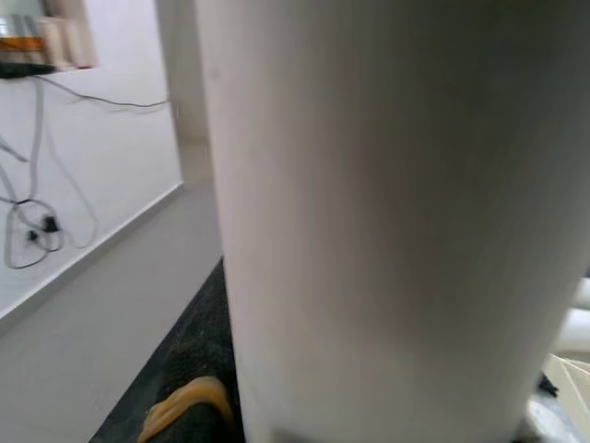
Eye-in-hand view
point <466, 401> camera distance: 62 mm
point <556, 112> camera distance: 45 mm
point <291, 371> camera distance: 66 mm
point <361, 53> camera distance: 46 mm
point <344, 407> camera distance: 65 mm
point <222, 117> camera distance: 59 mm
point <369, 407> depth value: 64 mm
